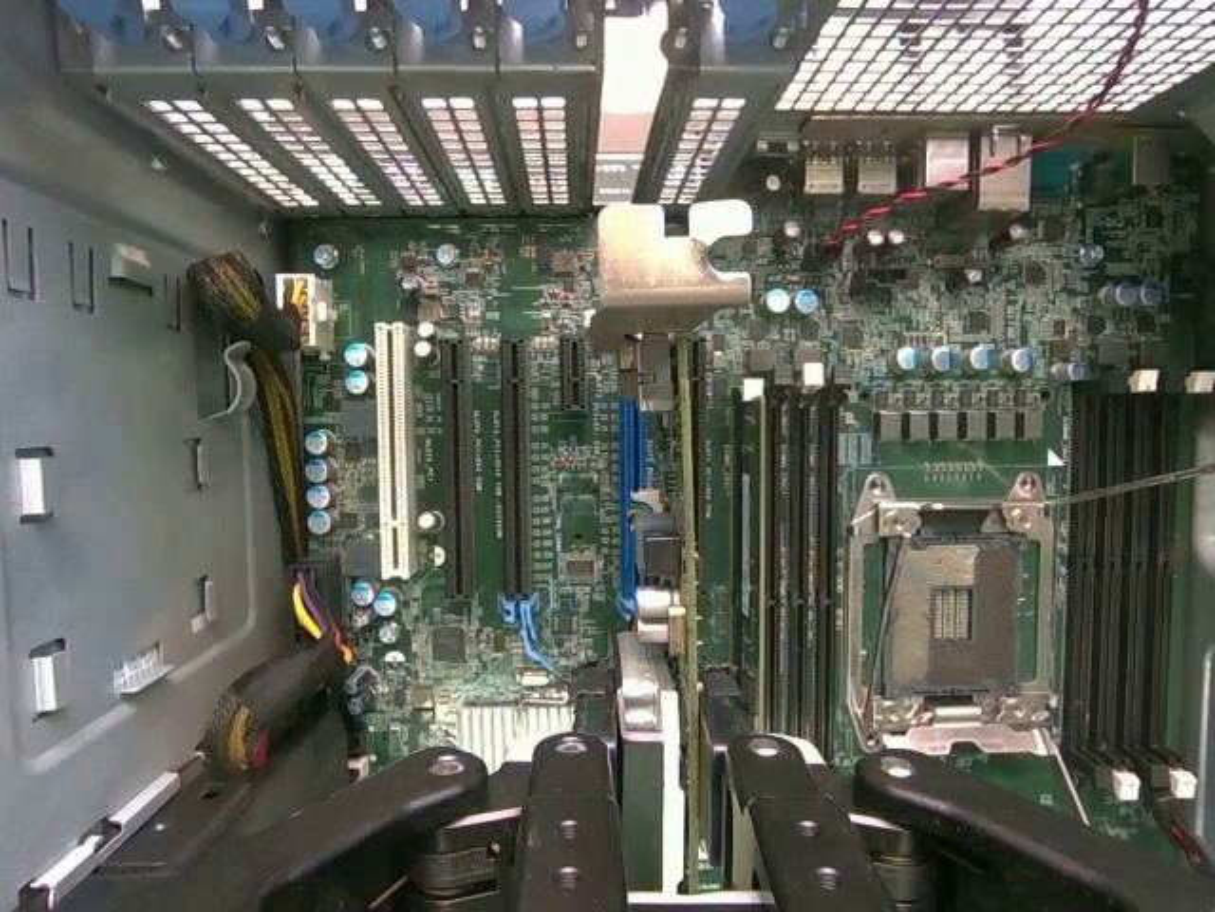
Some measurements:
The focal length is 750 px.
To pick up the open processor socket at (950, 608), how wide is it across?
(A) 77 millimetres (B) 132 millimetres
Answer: A
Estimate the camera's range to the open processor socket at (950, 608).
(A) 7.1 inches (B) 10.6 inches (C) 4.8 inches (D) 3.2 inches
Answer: B
